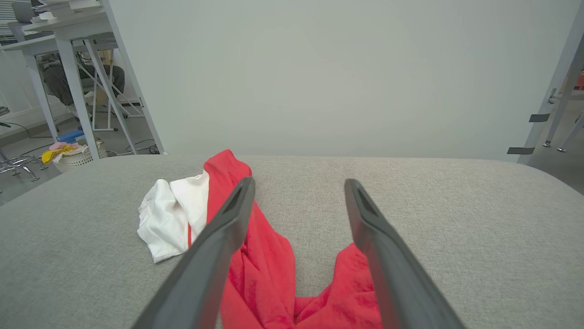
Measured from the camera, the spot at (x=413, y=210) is 11.7 inches away.
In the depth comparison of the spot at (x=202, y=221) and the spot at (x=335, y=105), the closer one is the spot at (x=202, y=221).
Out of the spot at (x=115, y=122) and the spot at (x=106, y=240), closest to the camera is the spot at (x=106, y=240).
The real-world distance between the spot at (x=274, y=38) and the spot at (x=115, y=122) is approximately 97.0 inches.
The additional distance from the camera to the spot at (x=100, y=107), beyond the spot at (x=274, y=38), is 69.6 inches.
